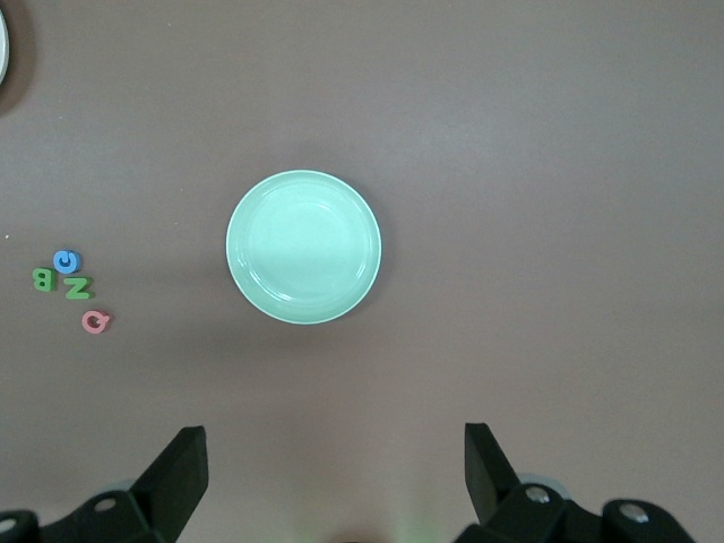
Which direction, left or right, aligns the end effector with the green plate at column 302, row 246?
The green plate at column 302, row 246? left.

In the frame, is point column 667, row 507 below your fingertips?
Yes.

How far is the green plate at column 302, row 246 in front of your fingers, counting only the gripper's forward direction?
Approx. 424 mm.

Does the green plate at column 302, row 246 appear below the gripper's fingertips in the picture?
No.

